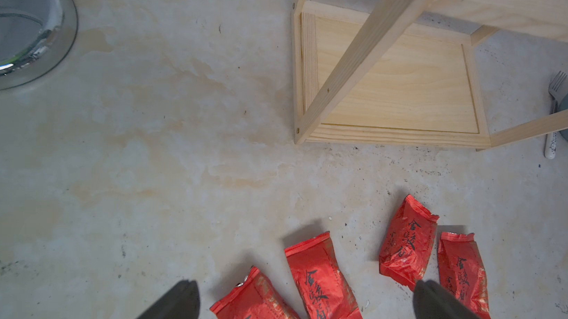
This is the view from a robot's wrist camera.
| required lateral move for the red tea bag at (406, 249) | Right. |
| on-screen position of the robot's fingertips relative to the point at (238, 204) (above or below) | Below. |
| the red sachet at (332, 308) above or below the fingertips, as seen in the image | Below. |
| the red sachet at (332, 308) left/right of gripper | Right. |
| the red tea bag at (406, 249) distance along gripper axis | 13.4 cm. |
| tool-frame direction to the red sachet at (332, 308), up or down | Down. |
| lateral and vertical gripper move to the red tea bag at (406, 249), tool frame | 12.4 cm to the right, then 12.5 cm down. |
